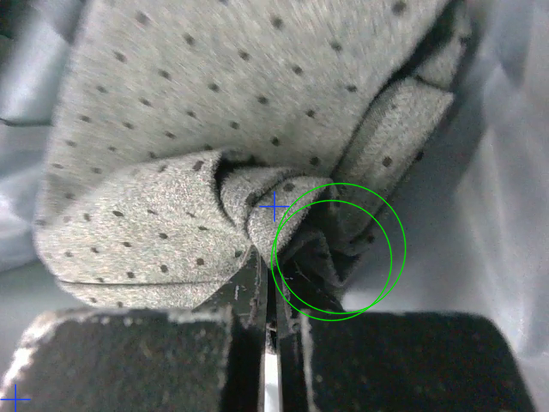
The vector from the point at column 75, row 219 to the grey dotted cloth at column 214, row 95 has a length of 9.9 cm.
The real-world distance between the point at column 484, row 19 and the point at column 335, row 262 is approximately 11.4 cm.
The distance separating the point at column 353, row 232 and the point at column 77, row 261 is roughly 14.8 cm.
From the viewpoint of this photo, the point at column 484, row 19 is 12.4 cm away.
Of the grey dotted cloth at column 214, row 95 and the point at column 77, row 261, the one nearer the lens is the grey dotted cloth at column 214, row 95.
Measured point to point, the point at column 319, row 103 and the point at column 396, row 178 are 4.7 cm apart.
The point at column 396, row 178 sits 14.8 cm from the camera.
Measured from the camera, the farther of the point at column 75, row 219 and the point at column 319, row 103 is the point at column 75, row 219.
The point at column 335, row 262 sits 16.0 cm from the camera.
